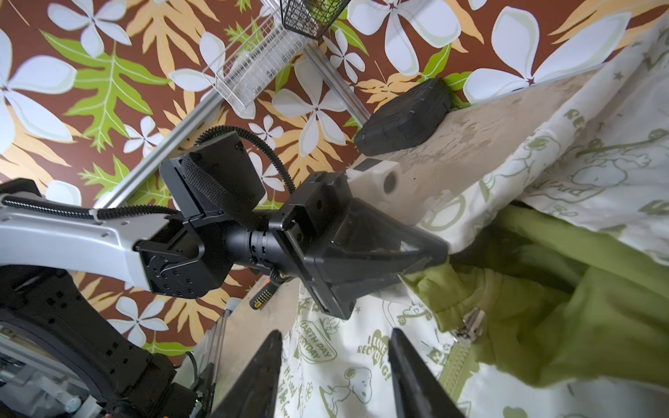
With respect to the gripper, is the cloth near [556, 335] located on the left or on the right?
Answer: right
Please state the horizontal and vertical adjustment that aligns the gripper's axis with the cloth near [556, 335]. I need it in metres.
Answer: 0.117 metres right; 0.023 metres down
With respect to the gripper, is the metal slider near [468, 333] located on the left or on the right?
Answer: right
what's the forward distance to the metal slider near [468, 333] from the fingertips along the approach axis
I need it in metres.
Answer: 0.019 metres
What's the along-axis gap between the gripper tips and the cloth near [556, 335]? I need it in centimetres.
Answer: 2.1 centimetres
